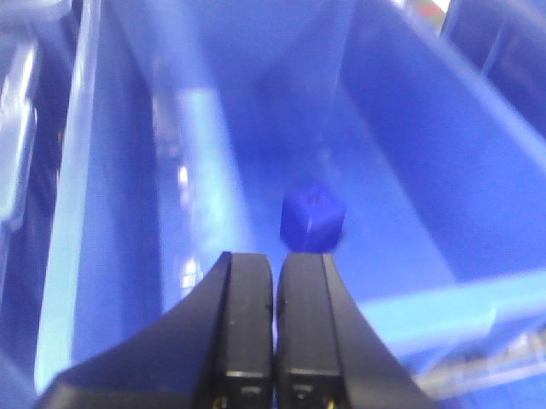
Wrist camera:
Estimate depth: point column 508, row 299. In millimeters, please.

about 239 mm

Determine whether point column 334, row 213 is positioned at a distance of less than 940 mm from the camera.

yes

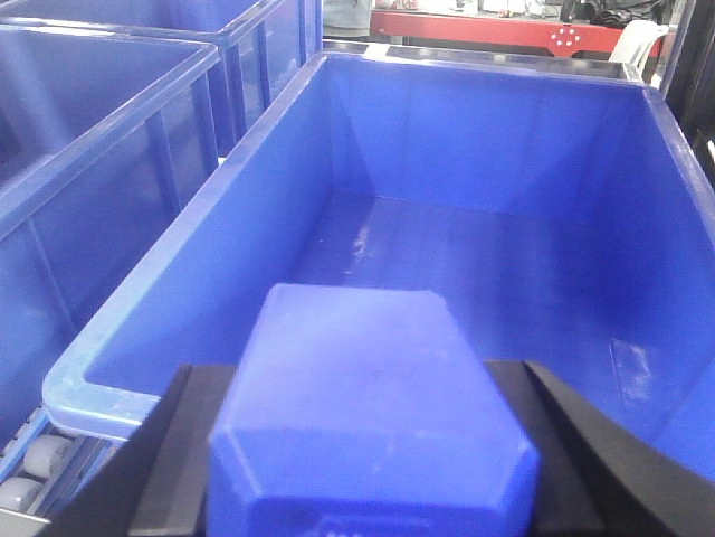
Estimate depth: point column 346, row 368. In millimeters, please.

about 80 mm

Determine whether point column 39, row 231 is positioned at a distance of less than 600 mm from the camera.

yes

